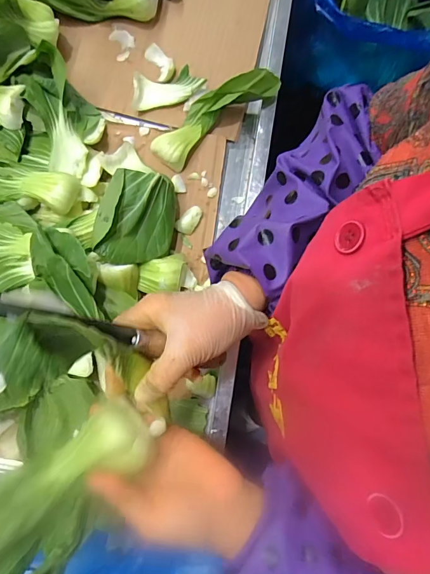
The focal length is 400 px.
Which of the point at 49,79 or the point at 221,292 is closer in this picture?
the point at 221,292

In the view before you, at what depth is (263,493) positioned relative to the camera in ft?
1.065

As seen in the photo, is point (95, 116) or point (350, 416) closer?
point (350, 416)

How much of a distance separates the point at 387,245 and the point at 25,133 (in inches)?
17.37

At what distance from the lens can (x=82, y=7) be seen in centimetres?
49.3

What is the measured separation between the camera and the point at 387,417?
0.205m

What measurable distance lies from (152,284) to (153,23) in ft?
1.189

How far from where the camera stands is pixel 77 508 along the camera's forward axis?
0.989ft

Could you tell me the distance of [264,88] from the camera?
0.487 meters

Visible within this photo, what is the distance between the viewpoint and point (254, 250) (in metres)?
0.308

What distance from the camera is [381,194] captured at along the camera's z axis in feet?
0.714

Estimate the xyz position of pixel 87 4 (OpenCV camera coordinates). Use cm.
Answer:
(-16.5, -36.4, 49.1)

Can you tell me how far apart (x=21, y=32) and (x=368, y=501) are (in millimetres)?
559

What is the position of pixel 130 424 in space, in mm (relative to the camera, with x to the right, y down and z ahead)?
(-66, 105, 307)

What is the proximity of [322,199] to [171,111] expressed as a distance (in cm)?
29.0

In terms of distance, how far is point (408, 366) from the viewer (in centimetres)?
20.0

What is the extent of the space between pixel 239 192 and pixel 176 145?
0.099 m

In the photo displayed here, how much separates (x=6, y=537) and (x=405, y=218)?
0.316 m

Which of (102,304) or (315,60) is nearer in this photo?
(102,304)

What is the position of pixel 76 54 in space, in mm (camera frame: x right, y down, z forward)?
(-185, -310, 509)

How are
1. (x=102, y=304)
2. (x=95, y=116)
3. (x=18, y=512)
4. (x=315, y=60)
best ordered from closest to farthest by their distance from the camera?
(x=18, y=512)
(x=102, y=304)
(x=95, y=116)
(x=315, y=60)

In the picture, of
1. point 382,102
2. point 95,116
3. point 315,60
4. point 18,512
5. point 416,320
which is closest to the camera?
point 416,320

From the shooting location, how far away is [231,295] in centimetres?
31.5
